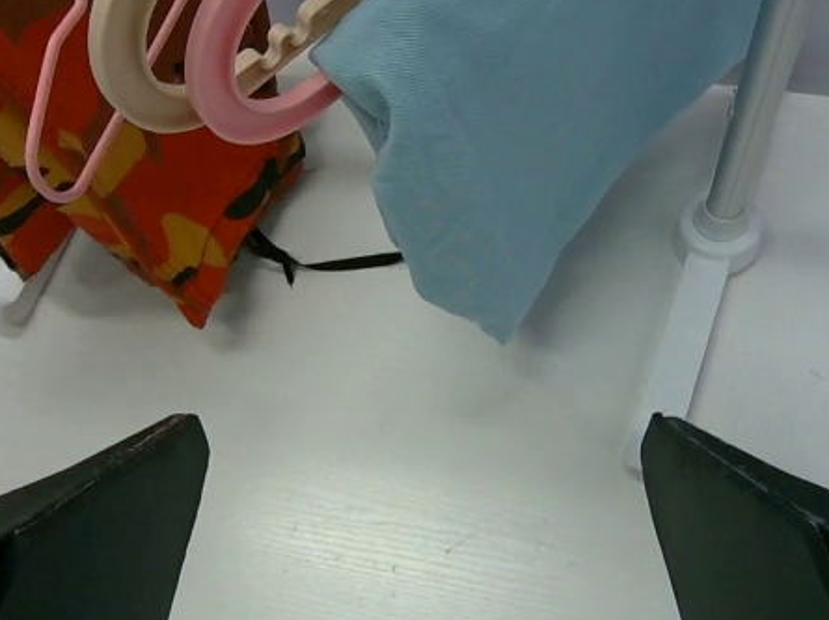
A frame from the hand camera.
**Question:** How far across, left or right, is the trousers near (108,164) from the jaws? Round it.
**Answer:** 18 cm to the left, approximately.

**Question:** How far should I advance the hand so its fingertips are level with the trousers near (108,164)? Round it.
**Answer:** 26 cm along the approach axis.

